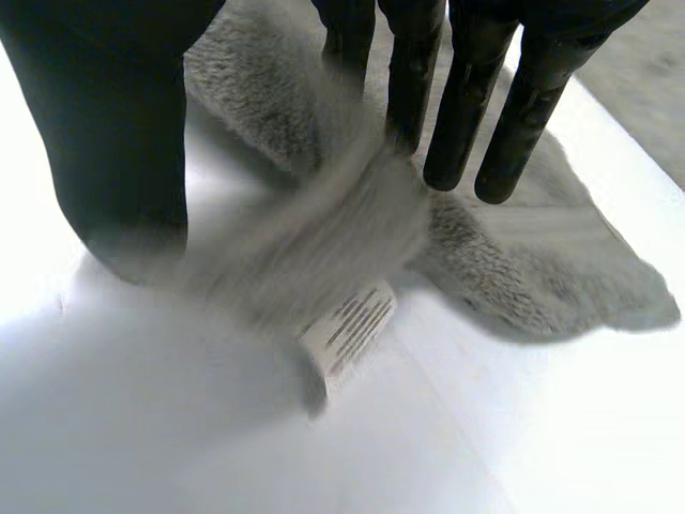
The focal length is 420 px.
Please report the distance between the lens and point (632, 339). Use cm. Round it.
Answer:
Maybe 36 cm.
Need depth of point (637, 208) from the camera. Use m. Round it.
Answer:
It's roughly 0.46 m from the lens.
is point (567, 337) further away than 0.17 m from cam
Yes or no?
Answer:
Yes.
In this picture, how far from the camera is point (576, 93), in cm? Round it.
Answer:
53 cm or so.
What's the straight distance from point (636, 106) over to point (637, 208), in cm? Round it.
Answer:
It's about 16 cm.
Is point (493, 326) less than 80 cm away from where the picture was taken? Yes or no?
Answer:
Yes.
